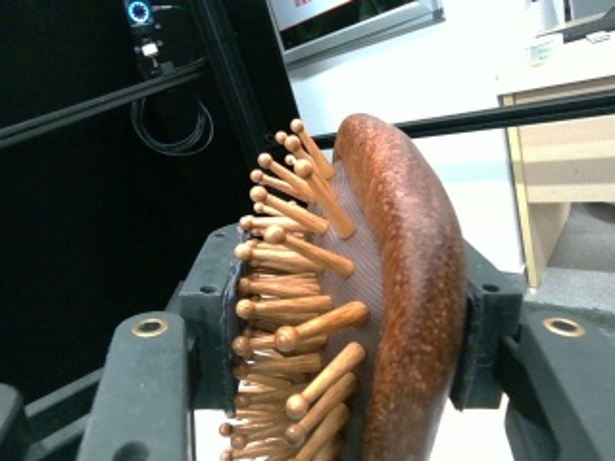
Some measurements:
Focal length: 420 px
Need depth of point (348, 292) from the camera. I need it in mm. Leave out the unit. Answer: 91
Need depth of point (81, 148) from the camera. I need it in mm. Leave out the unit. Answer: 1159
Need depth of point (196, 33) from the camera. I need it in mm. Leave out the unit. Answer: 1307
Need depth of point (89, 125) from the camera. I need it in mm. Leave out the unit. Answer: 1173
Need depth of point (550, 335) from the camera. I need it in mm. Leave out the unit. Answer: 74
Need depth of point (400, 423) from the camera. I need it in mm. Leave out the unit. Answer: 68
